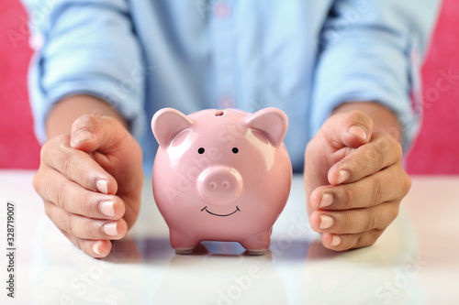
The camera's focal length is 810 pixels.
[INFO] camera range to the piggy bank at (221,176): 54.1 centimetres
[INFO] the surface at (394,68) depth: 80.8 centimetres
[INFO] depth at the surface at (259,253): 58.0 centimetres
